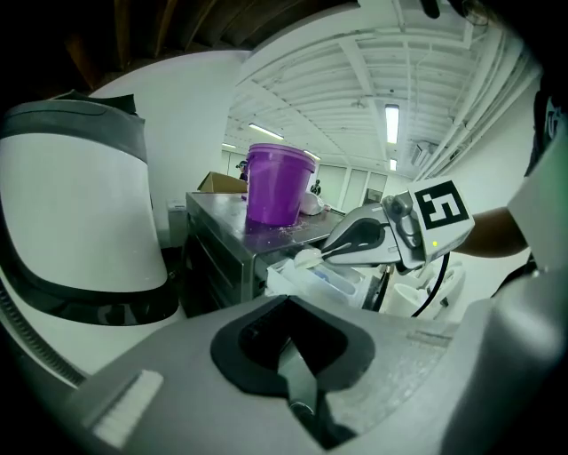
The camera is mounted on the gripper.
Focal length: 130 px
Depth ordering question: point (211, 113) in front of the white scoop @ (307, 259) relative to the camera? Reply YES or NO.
NO
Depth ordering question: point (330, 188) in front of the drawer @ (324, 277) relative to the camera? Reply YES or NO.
NO
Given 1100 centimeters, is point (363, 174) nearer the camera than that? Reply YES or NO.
YES
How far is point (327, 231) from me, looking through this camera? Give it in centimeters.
I'd estimate 32.8 centimeters.
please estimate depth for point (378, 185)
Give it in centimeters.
450.2 centimeters, roughly.
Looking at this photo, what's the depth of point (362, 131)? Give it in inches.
The camera is 99.9 inches from point (362, 131).
